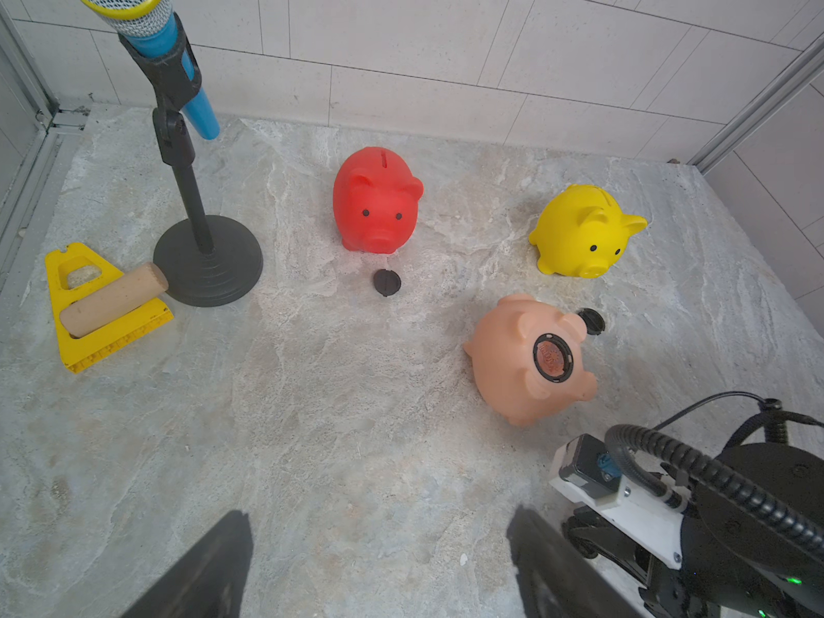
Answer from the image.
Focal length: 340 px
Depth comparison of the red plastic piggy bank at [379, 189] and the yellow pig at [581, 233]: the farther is the yellow pig.
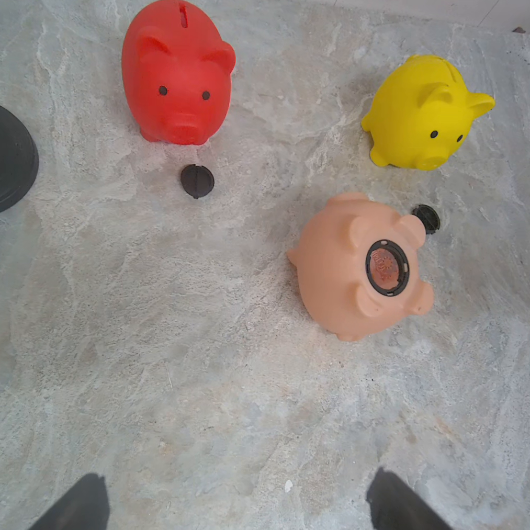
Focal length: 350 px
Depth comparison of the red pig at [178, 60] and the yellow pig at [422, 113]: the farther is the yellow pig.
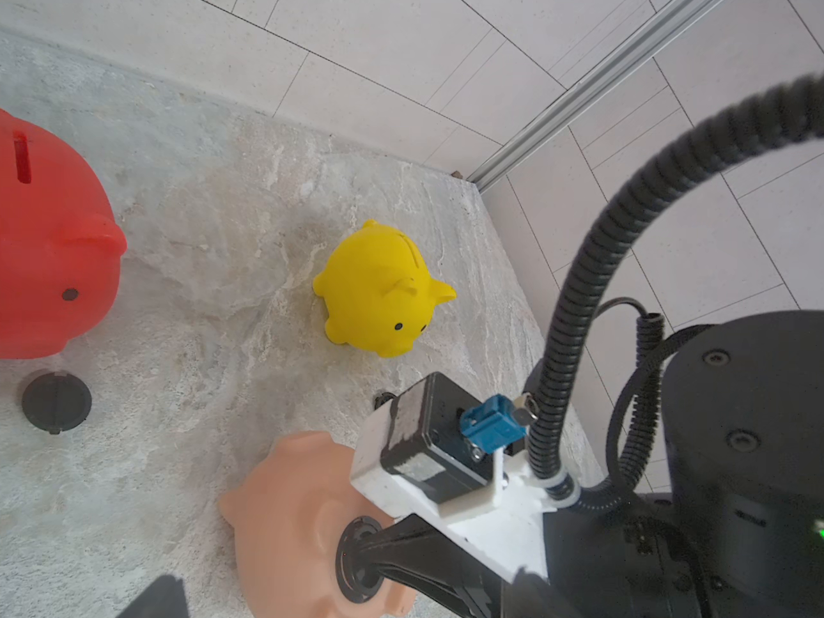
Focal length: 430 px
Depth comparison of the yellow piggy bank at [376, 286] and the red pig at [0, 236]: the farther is the yellow piggy bank.
